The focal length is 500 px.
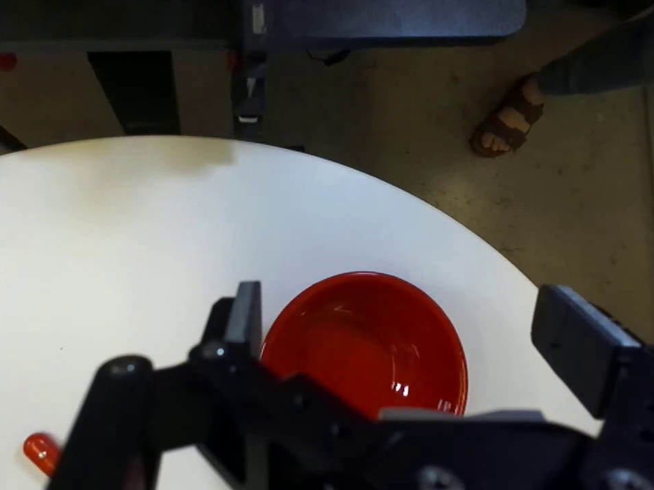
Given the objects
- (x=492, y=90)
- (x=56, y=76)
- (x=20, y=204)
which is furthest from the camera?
(x=492, y=90)

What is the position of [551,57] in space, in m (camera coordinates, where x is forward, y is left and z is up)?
(1.393, -0.608, 0.510)

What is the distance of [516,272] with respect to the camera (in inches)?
18.46

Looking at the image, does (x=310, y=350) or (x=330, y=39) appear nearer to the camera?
(x=330, y=39)

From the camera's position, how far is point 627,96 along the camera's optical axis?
1453 mm

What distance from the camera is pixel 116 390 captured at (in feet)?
0.327

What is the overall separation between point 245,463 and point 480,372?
0.386 m

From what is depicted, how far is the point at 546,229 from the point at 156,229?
120.0cm

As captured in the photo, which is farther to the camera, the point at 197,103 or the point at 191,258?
the point at 197,103

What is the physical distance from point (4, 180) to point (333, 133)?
0.931 metres

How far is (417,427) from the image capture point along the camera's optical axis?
0.095 m

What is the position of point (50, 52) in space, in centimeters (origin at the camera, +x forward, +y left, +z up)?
(29.5, 16.8, 11.7)

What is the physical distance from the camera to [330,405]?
9.2cm

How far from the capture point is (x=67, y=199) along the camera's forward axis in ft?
1.268

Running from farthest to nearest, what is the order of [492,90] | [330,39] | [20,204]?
[492,90] > [20,204] > [330,39]

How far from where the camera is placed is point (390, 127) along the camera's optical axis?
4.180ft

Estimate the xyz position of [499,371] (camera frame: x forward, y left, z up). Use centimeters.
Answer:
(45.5, -15.4, -11.3)

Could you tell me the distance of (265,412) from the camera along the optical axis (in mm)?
91

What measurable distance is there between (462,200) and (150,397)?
1.277 metres

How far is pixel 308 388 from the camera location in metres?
0.096

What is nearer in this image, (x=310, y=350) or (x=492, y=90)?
(x=310, y=350)

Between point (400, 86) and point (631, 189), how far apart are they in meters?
0.717

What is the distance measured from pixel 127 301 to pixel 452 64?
117.1 cm
